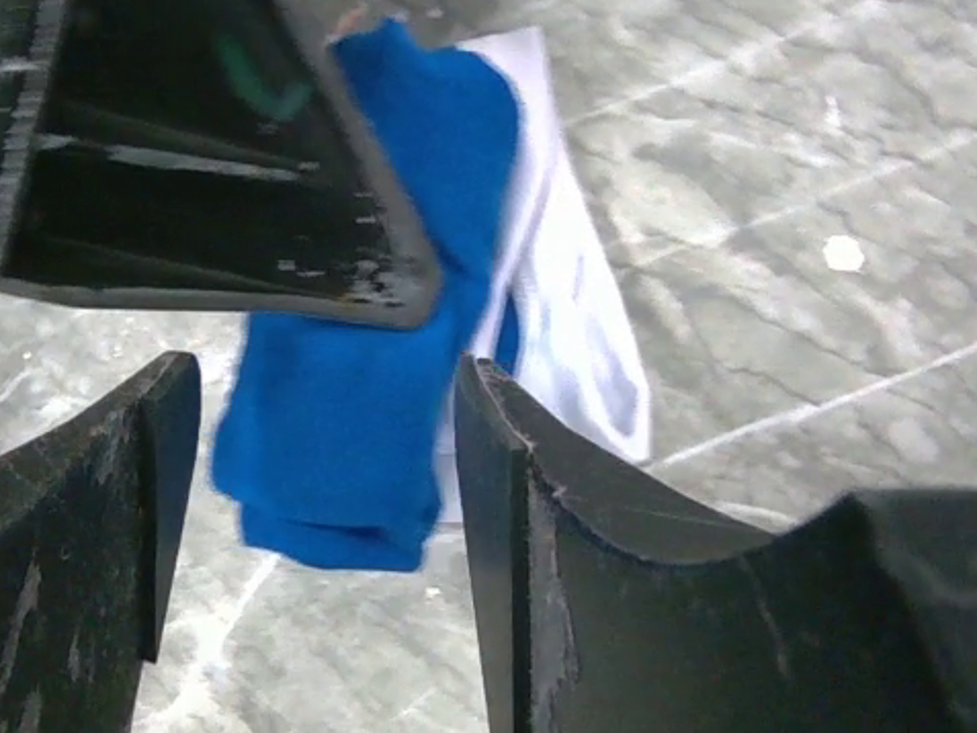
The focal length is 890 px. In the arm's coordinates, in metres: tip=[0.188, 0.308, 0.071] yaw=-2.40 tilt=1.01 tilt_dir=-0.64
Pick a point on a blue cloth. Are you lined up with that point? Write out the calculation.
Blue cloth: at (324, 447)
Where the gripper would land, going straight down: (378, 374)
Error right in the image ~ -0.011 m
Error up in the image ~ -0.015 m
Image right, in the arm's axes = (cos(yaw), sin(yaw)) = (cos(-2.40), sin(-2.40)) = (-0.737, -0.675)
Image up, in the arm's axes = (-sin(yaw), cos(yaw)) = (0.675, -0.737)
Move = error right * image right + error up * image up = -0.011 * (-0.737, -0.675) + (-0.015) * (0.675, -0.737) = (-0.002, 0.018) m
Goal = tip + move = (0.188, 0.308) + (-0.002, 0.018) = (0.186, 0.326) m
Distance to move = sqrt((-0.002)**2 + 0.018**2) = 0.018 m
Lined up (within 0.02 m)? 0.018 < 0.02, so yes
